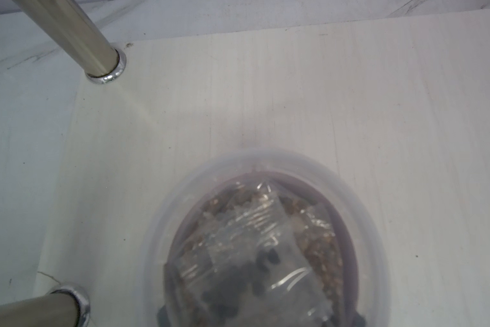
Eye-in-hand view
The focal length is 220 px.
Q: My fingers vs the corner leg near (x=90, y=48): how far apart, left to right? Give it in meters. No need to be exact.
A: Left: 0.11 m.
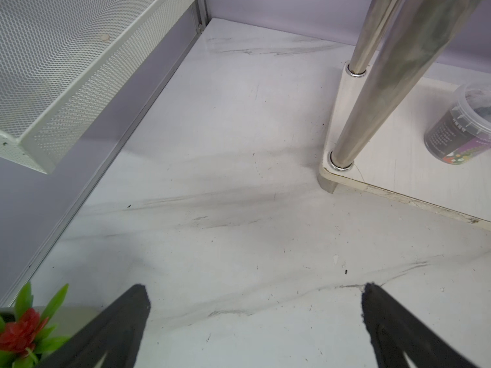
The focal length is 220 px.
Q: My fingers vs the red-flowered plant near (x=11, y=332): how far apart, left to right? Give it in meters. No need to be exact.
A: Left: 0.16 m.
